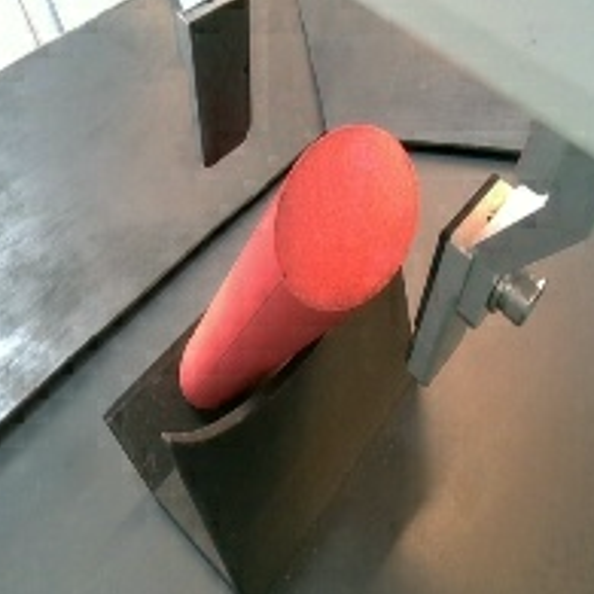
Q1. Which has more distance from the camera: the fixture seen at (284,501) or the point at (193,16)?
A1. The fixture seen at (284,501).

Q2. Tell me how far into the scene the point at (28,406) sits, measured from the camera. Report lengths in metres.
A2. Estimated at 0.337 m.

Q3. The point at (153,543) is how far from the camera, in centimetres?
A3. I'd say 22.2 cm.

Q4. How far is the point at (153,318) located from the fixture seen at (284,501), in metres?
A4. 0.211 m or so.

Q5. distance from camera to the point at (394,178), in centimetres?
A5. Depth: 14.0 cm.

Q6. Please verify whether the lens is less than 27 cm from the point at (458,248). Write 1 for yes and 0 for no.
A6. 1

